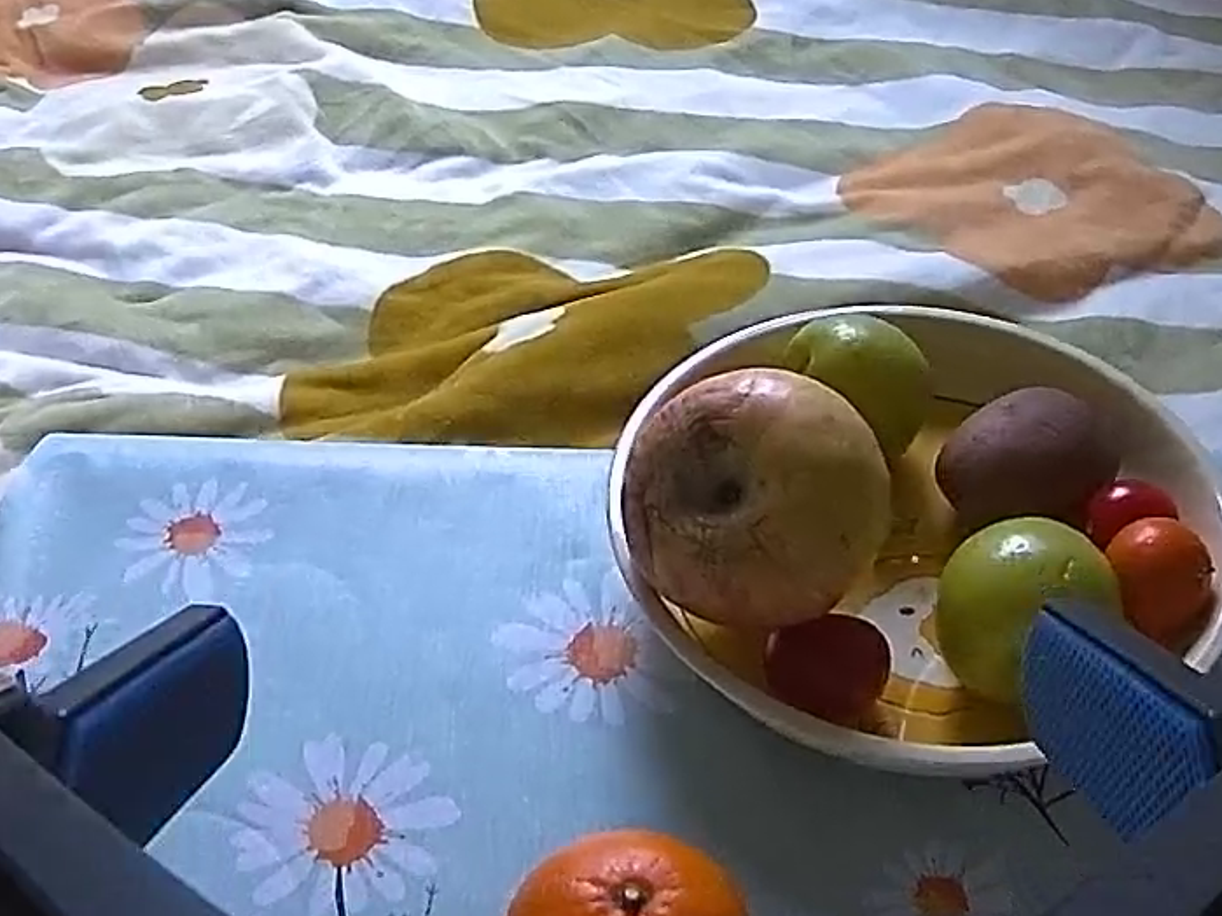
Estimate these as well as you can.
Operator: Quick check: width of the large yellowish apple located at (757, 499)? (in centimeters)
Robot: 7.1
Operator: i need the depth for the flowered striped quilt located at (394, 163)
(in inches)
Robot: 39.0
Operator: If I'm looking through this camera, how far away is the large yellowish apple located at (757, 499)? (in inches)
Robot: 13.0
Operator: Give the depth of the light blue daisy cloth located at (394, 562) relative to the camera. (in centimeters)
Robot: 41.2
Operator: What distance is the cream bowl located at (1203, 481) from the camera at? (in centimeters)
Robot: 39.6
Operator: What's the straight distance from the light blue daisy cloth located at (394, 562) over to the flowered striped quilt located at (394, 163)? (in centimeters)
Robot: 62.2
